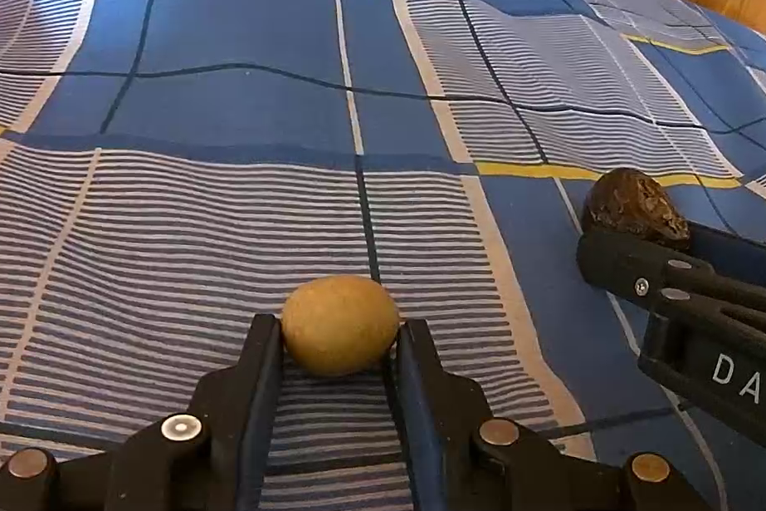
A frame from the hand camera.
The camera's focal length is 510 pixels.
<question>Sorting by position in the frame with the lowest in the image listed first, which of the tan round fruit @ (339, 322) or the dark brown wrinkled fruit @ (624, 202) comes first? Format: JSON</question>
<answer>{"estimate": "the tan round fruit"}</answer>
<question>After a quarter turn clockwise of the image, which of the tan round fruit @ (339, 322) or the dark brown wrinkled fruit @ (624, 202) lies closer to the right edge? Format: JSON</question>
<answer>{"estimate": "the dark brown wrinkled fruit"}</answer>
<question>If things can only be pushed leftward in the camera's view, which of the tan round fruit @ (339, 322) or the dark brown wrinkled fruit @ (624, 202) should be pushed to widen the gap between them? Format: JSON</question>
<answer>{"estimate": "the tan round fruit"}</answer>
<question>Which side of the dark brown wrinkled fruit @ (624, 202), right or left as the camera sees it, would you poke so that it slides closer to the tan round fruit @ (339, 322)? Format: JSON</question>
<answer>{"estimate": "right"}</answer>
